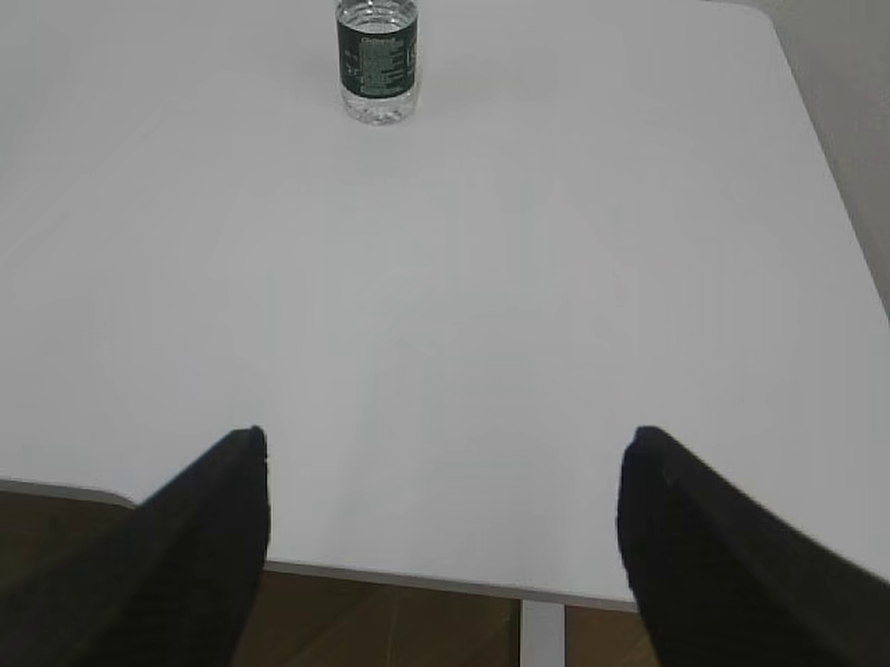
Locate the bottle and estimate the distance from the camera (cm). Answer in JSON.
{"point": [377, 63], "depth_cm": 49.9}
